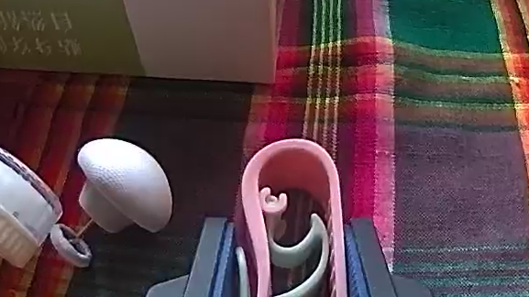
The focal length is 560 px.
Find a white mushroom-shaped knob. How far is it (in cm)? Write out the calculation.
Location: (125, 187)
Edges: (123, 141), (125, 229)
Span in pixels = √((125 − 123)² + (229 − 141)²) = 88 px
Physical span ≈ 2.0 cm
Distance from the camera = focal length × physical span ÷ span in pixels = 560 × 2.0 ÷ 88 = 12.7 cm
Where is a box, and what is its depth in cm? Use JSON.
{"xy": [196, 40], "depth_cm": 14.8}
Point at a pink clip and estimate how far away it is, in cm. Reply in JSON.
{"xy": [290, 241], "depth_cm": 12.3}
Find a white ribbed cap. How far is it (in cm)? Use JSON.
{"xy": [0, 205], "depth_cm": 11.2}
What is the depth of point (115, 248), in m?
0.129
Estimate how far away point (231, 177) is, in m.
0.142
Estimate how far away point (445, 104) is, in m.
0.154
